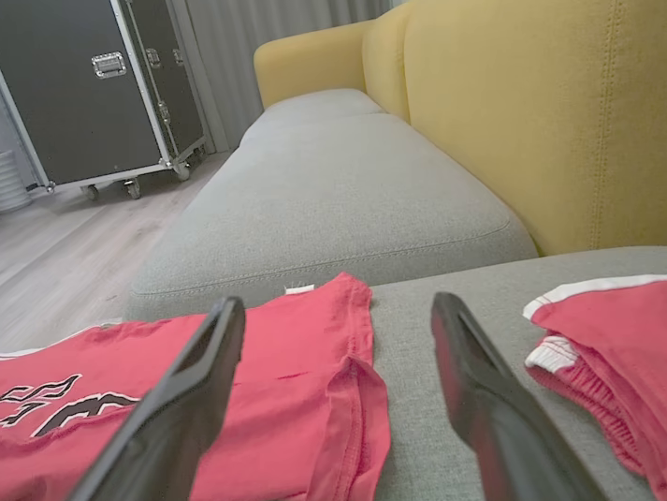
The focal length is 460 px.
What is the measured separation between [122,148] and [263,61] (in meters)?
0.920

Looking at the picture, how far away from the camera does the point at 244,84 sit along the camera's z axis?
348.0 cm

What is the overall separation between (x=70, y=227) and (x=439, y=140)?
1.982 meters

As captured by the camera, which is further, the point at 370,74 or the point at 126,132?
the point at 126,132

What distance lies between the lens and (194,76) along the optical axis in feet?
11.158

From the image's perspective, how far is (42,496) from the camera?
8.29 inches

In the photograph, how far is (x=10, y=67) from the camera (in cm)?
231.9

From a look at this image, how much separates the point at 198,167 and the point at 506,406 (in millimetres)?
3283

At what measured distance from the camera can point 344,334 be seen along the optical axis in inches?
12.41

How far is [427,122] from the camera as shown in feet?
4.119

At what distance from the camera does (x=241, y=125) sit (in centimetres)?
357.8

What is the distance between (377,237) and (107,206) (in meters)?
2.430

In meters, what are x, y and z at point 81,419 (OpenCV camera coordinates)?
(-0.155, 0.104, 0.275)

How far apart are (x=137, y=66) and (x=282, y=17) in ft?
4.486

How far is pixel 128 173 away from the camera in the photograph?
255.3 cm

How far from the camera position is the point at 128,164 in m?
2.536

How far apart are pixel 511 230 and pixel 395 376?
380 millimetres

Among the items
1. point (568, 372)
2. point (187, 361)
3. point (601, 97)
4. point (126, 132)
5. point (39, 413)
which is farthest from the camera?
point (126, 132)

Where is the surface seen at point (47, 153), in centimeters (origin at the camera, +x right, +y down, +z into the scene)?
(-155.0, -52.7, 248.9)

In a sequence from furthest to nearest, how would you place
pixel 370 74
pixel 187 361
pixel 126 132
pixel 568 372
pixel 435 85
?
pixel 126 132
pixel 370 74
pixel 435 85
pixel 568 372
pixel 187 361

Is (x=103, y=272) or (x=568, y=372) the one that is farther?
(x=103, y=272)

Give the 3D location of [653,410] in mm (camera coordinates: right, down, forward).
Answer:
(128, 64, 179)

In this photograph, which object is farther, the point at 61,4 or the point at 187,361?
the point at 61,4
